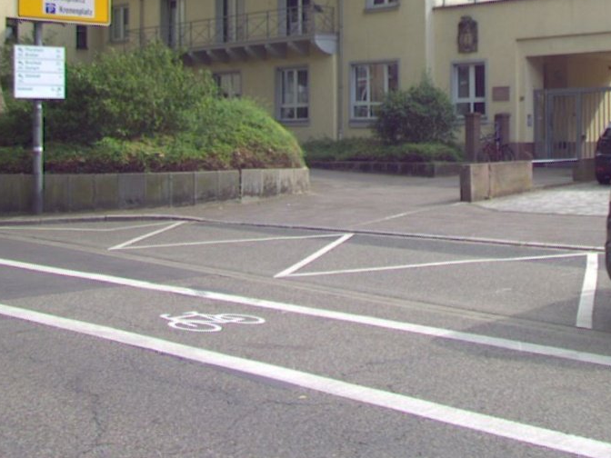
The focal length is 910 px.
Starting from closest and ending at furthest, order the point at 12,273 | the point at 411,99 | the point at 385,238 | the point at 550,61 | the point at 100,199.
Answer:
the point at 12,273 → the point at 385,238 → the point at 100,199 → the point at 411,99 → the point at 550,61

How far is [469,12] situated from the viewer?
1072 inches

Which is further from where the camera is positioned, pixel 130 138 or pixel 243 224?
pixel 130 138

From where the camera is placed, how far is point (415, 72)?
2833 cm

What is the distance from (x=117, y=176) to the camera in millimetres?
18698

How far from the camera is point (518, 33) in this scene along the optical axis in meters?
26.0

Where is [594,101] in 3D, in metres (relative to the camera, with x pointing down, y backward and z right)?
(-4.10, -29.52, 9.65)

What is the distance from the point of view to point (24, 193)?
18612 millimetres

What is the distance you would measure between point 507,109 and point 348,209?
10479mm

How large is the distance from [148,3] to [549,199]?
2433 centimetres

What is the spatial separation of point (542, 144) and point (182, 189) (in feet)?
40.8

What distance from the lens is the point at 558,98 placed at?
85.3ft

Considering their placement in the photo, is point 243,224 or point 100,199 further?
point 100,199

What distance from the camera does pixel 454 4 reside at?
1140 inches

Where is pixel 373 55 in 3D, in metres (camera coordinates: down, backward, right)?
(-5.54, -29.43, 2.24)

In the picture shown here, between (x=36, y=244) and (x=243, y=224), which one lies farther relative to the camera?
(x=243, y=224)

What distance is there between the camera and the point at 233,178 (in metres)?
19.1

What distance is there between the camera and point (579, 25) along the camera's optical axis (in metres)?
24.7

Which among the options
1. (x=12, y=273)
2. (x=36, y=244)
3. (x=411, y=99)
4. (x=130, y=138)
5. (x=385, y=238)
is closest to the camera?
(x=12, y=273)

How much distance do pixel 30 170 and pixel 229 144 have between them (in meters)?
4.07

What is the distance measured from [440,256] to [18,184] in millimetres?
10066

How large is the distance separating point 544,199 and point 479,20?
10439 mm

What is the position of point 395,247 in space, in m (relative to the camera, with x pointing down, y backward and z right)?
(0.25, -13.22, 1.31)
